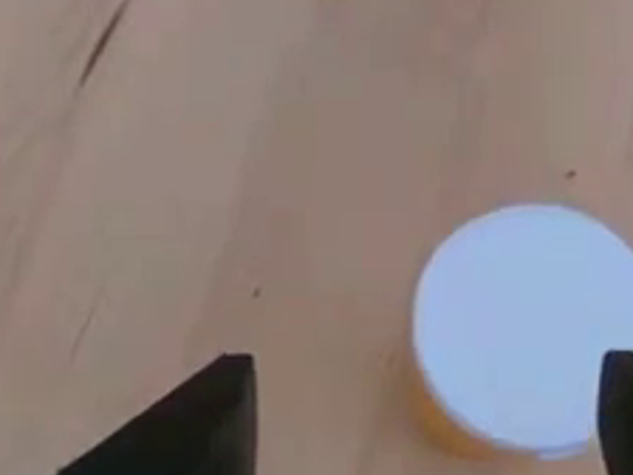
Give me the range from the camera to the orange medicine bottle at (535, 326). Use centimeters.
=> approximately 16.0 centimeters
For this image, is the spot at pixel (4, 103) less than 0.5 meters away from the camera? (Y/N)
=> Y
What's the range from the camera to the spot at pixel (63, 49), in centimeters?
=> approximately 25.3 centimeters
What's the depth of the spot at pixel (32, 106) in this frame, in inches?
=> approximately 9.8 inches
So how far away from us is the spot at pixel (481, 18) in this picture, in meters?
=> approximately 0.253 meters
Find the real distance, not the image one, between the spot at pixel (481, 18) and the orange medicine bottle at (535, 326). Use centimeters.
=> approximately 12.1 centimeters
